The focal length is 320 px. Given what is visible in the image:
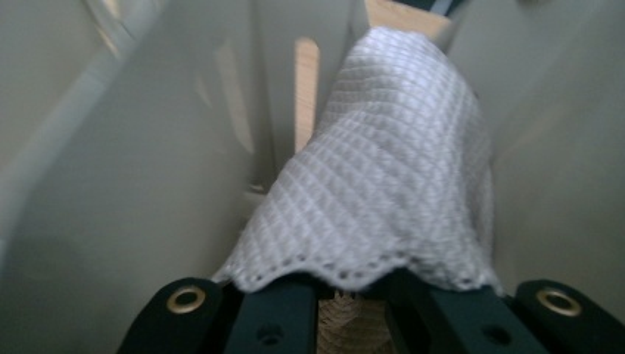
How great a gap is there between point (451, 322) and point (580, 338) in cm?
2.0

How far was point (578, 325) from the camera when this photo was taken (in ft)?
0.17

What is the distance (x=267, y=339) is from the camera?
5.2 centimetres

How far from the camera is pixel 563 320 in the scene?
54mm

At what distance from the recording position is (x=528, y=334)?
50 mm

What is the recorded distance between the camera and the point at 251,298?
0.193ft

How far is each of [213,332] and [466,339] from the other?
42 mm

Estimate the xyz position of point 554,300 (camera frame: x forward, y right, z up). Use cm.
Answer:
(6.0, 4.6, -2.3)

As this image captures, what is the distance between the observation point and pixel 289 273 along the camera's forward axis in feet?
0.22

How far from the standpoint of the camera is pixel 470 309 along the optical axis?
0.06 m

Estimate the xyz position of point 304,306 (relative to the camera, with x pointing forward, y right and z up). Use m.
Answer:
(0.057, -0.001, -0.023)

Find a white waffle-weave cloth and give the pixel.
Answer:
(391,183)

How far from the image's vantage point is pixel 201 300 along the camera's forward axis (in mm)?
61
